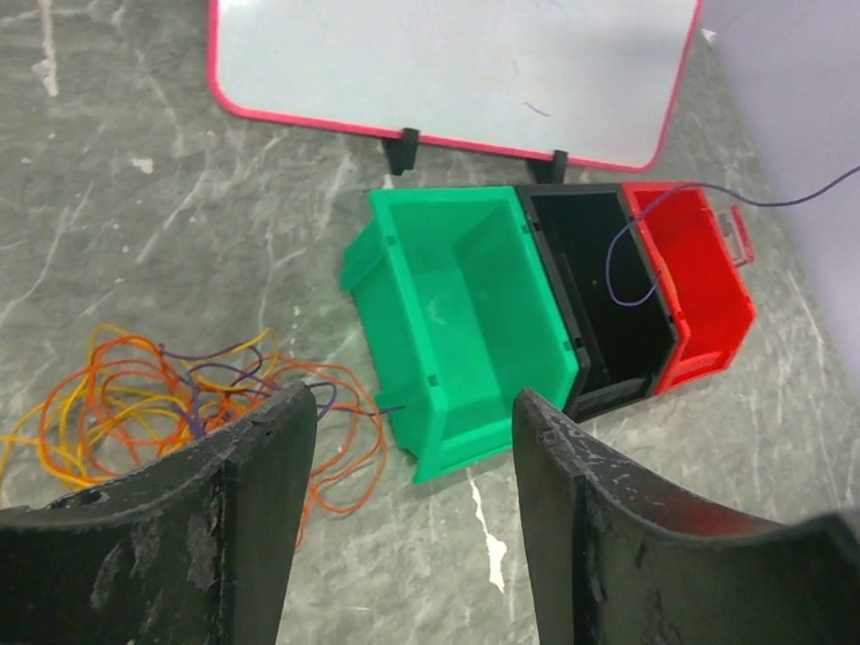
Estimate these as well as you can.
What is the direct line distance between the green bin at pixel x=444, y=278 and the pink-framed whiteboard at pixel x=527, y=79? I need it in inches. 7.3 inches
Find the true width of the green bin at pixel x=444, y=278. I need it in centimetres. 13.2 centimetres
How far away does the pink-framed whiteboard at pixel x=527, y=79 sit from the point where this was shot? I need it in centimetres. 48.5 centimetres
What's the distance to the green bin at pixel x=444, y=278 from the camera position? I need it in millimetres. 462 millimetres
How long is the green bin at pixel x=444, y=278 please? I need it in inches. 7.3 inches
